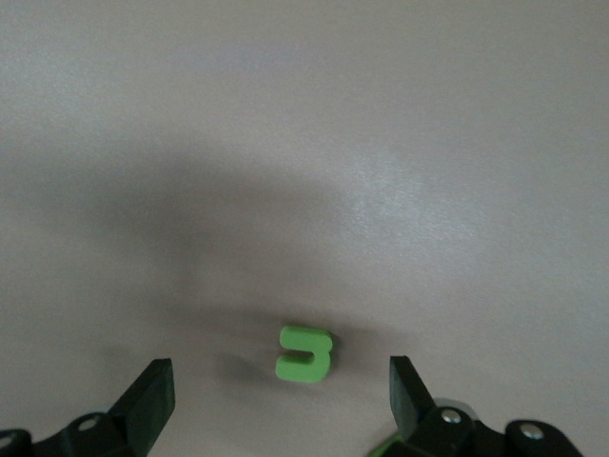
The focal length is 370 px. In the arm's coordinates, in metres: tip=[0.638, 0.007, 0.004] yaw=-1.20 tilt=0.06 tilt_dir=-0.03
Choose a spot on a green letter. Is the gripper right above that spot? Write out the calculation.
Green letter: at (323, 359)
Spot straight below the gripper: (282, 360)
Error right in the image ~ 0.018 m
Error up in the image ~ 0.000 m
Image right, in the arm's axes = (cos(yaw), sin(yaw)) = (cos(-1.20), sin(-1.20)) = (0.362, -0.932)
Image up, in the arm's axes = (-sin(yaw), cos(yaw)) = (0.932, 0.362)
Move = error right * image right + error up * image up = 0.018 * (0.362, -0.932) + 0.000 * (0.932, 0.362) = (0.007, -0.017) m
Goal = tip + move = (0.638, 0.007) + (0.007, -0.017) = (0.645, -0.010) m
Length of the move = sqrt(0.007**2 + (-0.017)**2) = 0.018 m
Lined up (within 0.02 m)? 0.018 < 0.02, so yes
